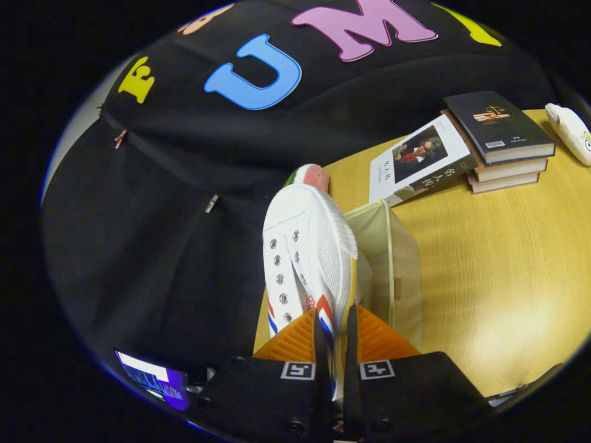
Query: Estimate depth: the white shoe @ (308, 247). Reply in plain English.
Result: The z-distance from the camera to the white shoe @ (308, 247) is 14.2 cm.
Query: Less than 100 cm between the lens and the point at (365, 128)?
Result: Yes.
Query: I want to know how far the open storage box @ (396, 264) is from the white shoe @ (308, 247). Reply in plain English.
Result: The white shoe @ (308, 247) lies at a distance from the open storage box @ (396, 264) of about 13.3 cm.
Query: What's the z-distance of the open storage box @ (396, 264) from the camera? Reply in plain English.
Result: From where the picture was taken, the open storage box @ (396, 264) is about 20.9 cm away.
Query: quick q: the point at (360, 215) under 60 cm from the cam?
Result: Yes.
